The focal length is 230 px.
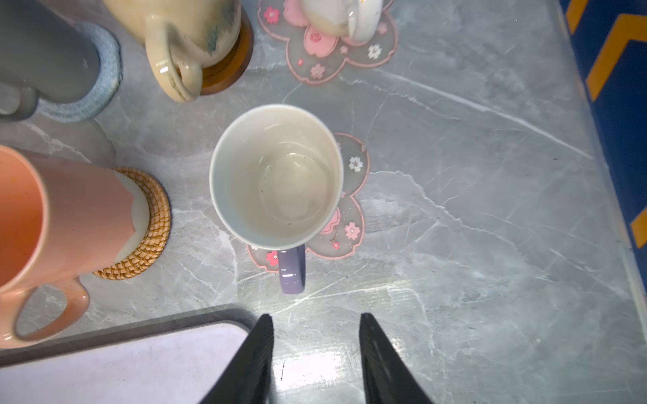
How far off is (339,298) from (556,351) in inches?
8.15

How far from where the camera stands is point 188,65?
0.192 m

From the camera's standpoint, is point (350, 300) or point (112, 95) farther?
point (112, 95)

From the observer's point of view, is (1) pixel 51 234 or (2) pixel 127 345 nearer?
(1) pixel 51 234

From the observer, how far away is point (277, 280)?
0.745 feet

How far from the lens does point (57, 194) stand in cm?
14.5

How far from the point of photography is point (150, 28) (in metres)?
0.161

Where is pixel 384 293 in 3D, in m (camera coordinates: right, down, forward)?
(0.067, 0.088, 0.222)

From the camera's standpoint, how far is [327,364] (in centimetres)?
21.9

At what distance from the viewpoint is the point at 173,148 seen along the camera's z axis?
0.244 m

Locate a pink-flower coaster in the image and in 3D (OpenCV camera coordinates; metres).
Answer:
(326,66), at (0.010, -0.130, 0.242)

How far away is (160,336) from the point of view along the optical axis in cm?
21.7

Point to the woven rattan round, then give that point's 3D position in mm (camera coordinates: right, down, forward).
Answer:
[155,224], at (-164, 26, 231)

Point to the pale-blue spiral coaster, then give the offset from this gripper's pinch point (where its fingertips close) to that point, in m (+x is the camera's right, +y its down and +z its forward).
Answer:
(108, 69), offset (-0.227, -0.180, 0.151)

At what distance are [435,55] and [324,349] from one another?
0.302 metres

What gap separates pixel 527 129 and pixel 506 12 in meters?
0.120

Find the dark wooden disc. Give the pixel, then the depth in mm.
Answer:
(241, 53), 236 mm

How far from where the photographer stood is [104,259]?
18.7 cm

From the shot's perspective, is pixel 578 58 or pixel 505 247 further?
pixel 578 58

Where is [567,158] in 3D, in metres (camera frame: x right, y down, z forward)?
(0.251, -0.036, 0.226)

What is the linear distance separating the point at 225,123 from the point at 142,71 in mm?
112
